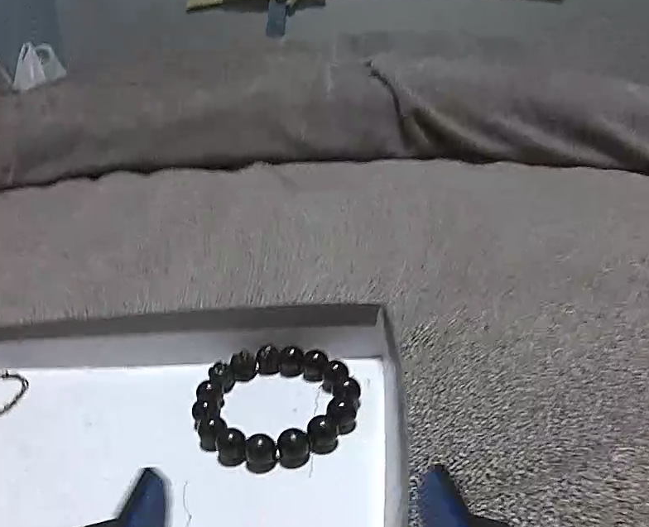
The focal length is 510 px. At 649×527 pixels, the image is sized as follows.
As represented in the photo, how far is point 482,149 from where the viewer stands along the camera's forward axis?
61.8 centimetres

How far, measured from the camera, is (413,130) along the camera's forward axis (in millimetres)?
636

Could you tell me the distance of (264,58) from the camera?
1079mm

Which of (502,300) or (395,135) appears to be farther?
(395,135)

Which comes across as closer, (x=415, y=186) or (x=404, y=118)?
(x=415, y=186)

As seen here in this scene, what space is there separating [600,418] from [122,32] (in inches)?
95.55

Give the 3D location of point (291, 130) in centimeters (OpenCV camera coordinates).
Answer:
(-4.2, -18.2, 67.6)

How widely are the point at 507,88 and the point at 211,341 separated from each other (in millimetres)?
553

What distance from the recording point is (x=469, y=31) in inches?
78.27

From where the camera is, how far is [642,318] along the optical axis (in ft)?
0.96

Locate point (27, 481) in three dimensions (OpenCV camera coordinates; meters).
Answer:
(-0.153, 0.107, 0.211)

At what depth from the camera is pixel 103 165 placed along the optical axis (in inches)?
29.03

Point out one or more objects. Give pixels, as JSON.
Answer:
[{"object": "black bead bracelet", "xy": [276, 417]}]

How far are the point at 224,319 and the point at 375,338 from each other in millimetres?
84

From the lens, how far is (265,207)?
0.53 m

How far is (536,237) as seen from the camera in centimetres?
41.4

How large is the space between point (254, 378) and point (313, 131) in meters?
0.46

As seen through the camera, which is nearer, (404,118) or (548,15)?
(404,118)
